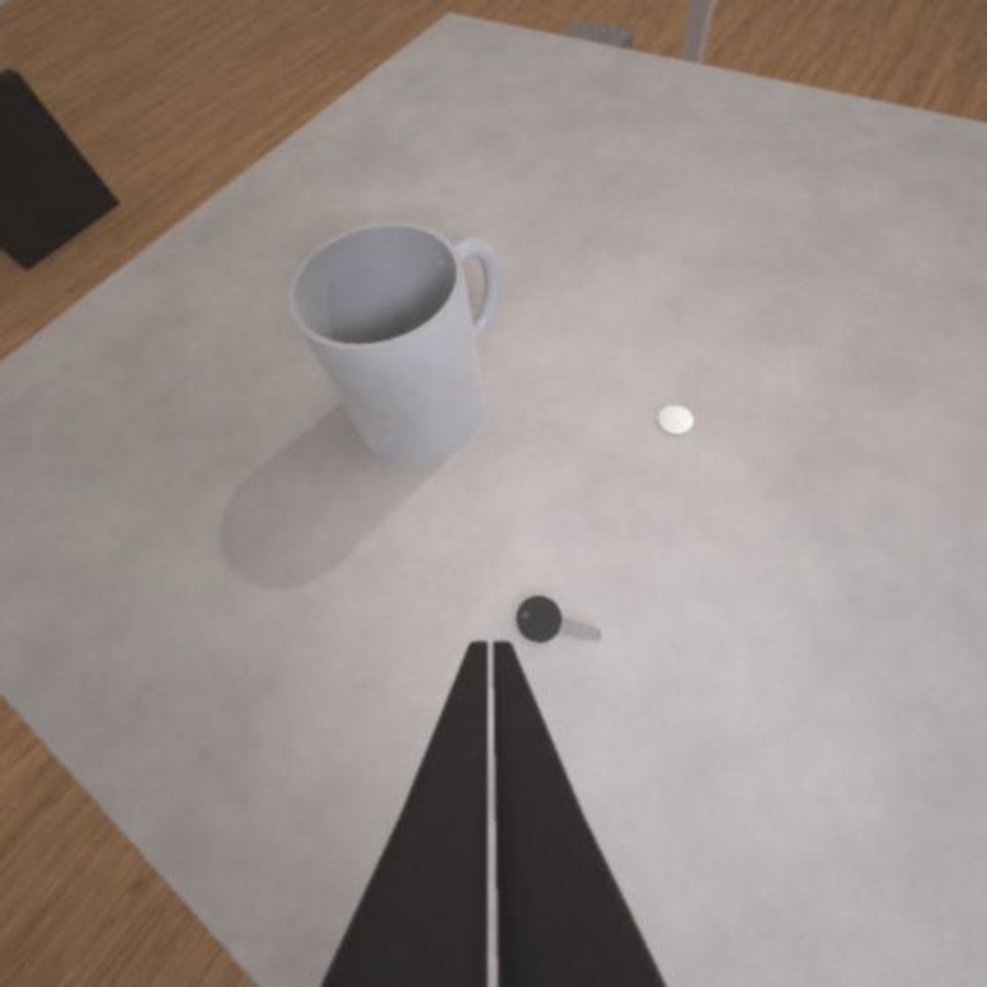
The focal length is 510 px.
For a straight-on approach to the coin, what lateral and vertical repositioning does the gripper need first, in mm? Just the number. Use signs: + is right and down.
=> [114, -29]
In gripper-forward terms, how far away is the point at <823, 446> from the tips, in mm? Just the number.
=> 185
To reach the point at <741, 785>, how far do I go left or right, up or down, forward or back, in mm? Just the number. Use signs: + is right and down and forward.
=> [112, 117, 76]
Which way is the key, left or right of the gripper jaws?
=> right
